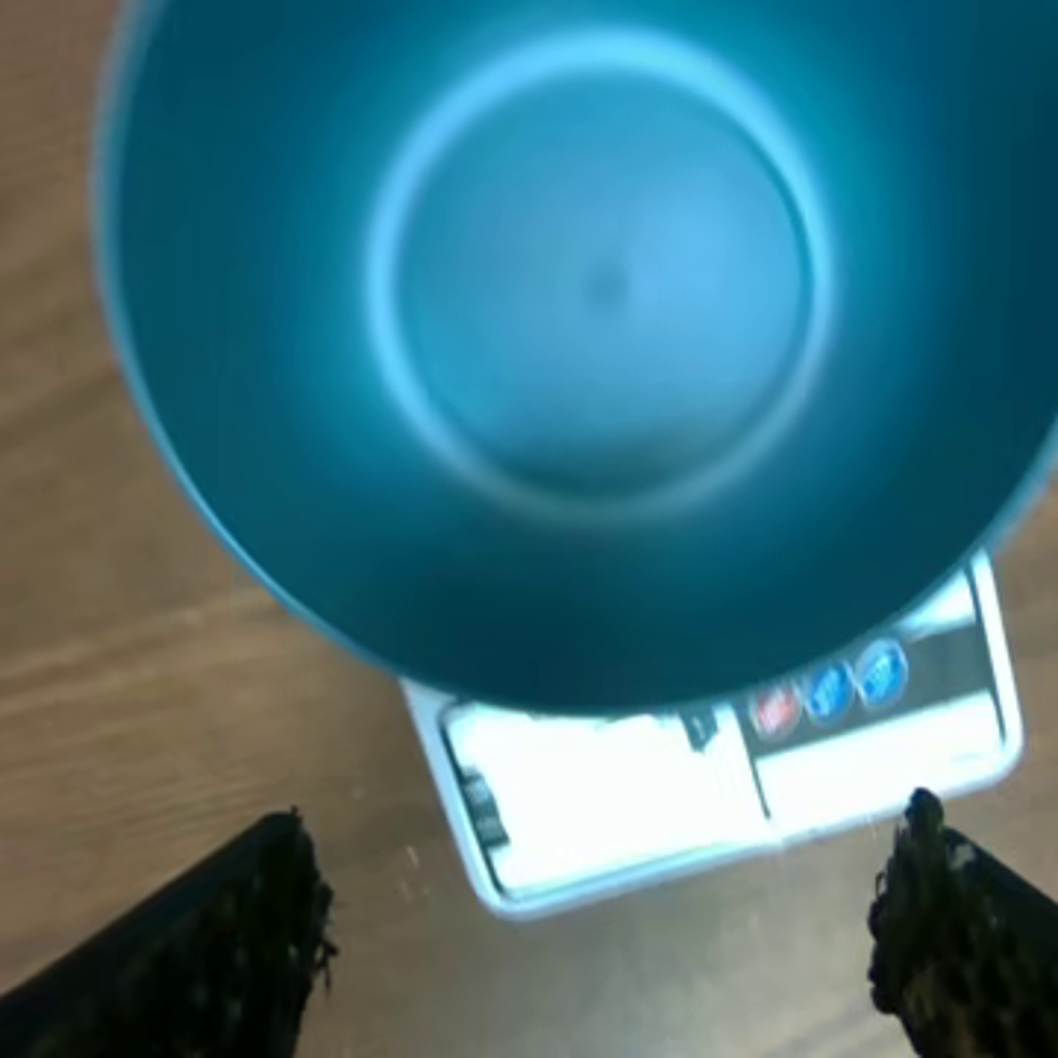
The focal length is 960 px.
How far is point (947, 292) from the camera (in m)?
0.196
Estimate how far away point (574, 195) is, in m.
0.223
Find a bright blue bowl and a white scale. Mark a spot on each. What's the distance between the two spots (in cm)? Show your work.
Bright blue bowl: pixel (612, 295), depth ≈ 22.6 cm
White scale: pixel (601, 806), depth ≈ 25.0 cm
Gap across the image ≈ 12.8 cm
Depth gap = 25.0 - 22.6 = 2.4 cm
Straight-line distance = √(gap across the image² + depth gap²) = √(12.8² + 2.4²) = 13.0 cm
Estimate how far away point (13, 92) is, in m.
0.249
